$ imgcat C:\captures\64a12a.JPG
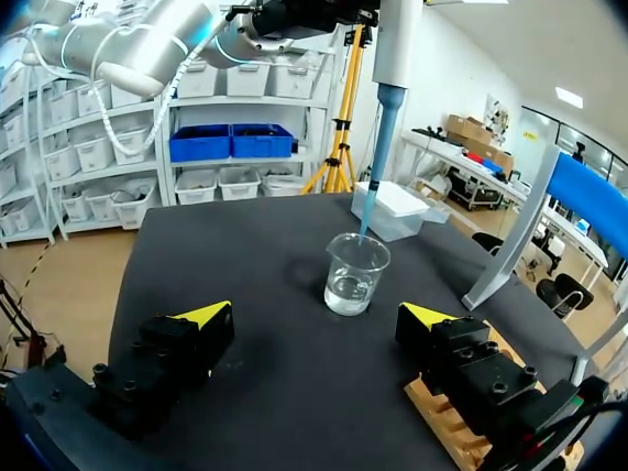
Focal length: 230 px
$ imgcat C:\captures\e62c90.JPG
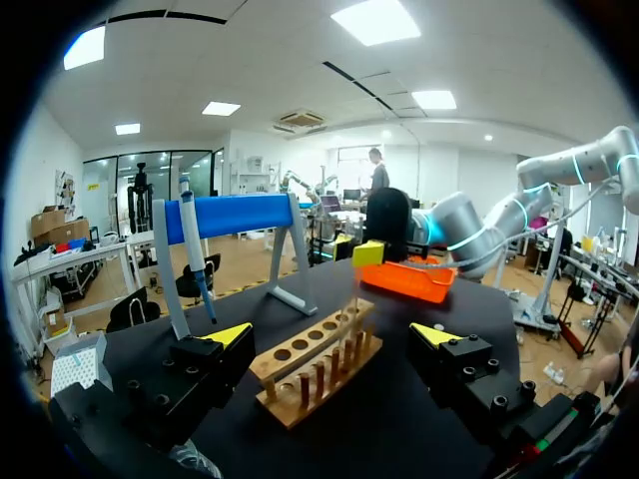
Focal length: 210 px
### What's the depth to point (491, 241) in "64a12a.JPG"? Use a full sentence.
The scene depth at point (491, 241) in "64a12a.JPG" is 88.4 cm.

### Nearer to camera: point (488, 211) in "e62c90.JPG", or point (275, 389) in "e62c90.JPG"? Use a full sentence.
Comparing point (488, 211) in "e62c90.JPG" with point (275, 389) in "e62c90.JPG", the nearer to the camera is point (275, 389) in "e62c90.JPG".

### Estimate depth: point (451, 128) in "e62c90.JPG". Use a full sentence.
Point (451, 128) in "e62c90.JPG" appears at a camera distance of 310.8 cm.

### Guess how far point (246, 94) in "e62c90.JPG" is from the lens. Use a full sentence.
The depth of point (246, 94) in "e62c90.JPG" is 241.8 cm.

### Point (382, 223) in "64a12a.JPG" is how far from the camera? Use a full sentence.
Seen from the camera, point (382, 223) in "64a12a.JPG" lies at a depth of 41.4 cm.

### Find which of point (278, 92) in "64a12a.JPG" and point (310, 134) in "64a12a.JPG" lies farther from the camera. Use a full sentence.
Of point (278, 92) in "64a12a.JPG" and point (310, 134) in "64a12a.JPG", the one with the larger depth is point (310, 134) in "64a12a.JPG".

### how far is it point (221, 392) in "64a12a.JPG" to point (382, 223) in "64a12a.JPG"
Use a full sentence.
The distance from point (221, 392) in "64a12a.JPG" to point (382, 223) in "64a12a.JPG" is 36.6 cm.

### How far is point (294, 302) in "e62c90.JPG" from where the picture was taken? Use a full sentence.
Along the camera's viewing axis, point (294, 302) in "e62c90.JPG" is 50.2 cm out.

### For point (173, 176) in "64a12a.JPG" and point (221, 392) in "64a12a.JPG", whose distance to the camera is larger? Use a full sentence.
Of point (173, 176) in "64a12a.JPG" and point (221, 392) in "64a12a.JPG", the camera is farther from point (173, 176) in "64a12a.JPG".

